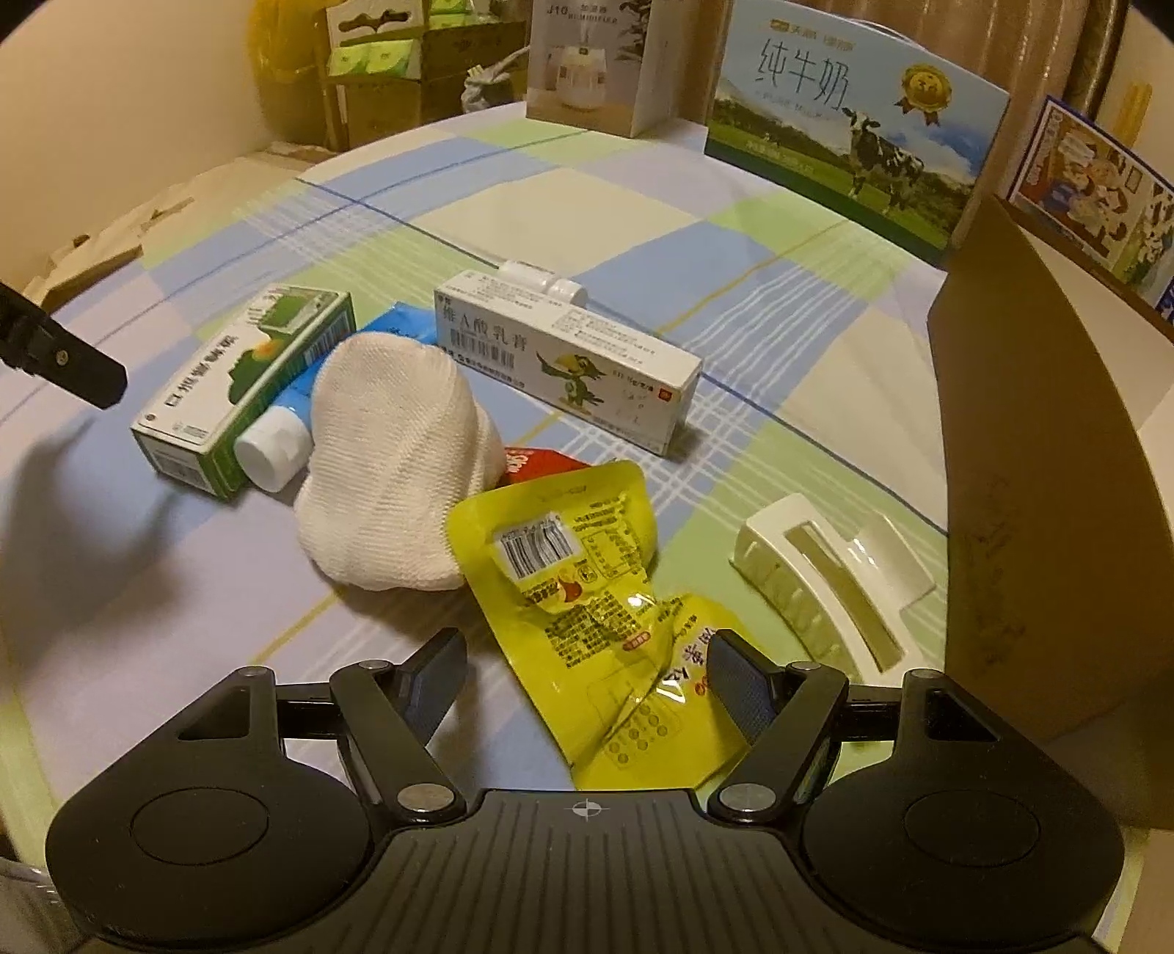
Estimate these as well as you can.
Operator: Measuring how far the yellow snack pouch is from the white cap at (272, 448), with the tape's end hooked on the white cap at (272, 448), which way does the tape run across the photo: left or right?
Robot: right
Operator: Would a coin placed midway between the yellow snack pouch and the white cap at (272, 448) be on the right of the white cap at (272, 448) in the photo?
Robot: yes
